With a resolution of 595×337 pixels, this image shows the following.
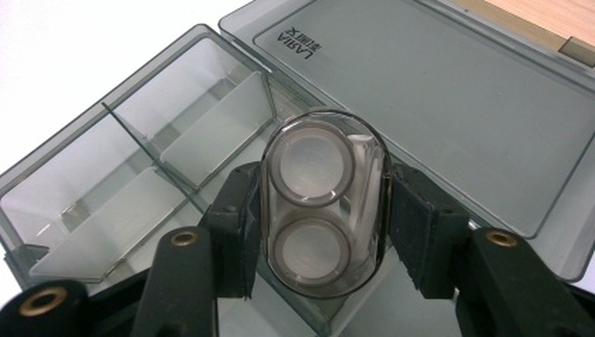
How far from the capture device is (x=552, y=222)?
13.6 cm

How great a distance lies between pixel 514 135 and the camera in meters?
0.157

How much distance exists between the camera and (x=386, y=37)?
0.188m

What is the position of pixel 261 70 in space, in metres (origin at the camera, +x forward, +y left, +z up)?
(0.146, 0.017, 0.046)

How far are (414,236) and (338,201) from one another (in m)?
0.022

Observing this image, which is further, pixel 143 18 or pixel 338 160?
pixel 143 18

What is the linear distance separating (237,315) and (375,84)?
13.9 cm

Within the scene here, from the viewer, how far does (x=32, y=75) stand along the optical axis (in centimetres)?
21.0

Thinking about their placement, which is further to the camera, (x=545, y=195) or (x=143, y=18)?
(x=143, y=18)

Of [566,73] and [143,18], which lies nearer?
[566,73]

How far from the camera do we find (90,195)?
0.169m

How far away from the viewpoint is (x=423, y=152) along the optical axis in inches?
6.13

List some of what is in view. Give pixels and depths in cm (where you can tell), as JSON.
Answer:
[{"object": "clear oval insert", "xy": [323, 204]}, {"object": "lid", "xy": [437, 98], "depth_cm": 16.8}]

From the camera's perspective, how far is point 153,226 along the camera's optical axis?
157mm

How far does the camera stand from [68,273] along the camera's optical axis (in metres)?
0.126

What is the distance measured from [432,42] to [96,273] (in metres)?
0.221

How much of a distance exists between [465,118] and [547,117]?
0.043 m

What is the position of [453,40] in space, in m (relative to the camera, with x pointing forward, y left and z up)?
(0.184, -0.096, 0.078)
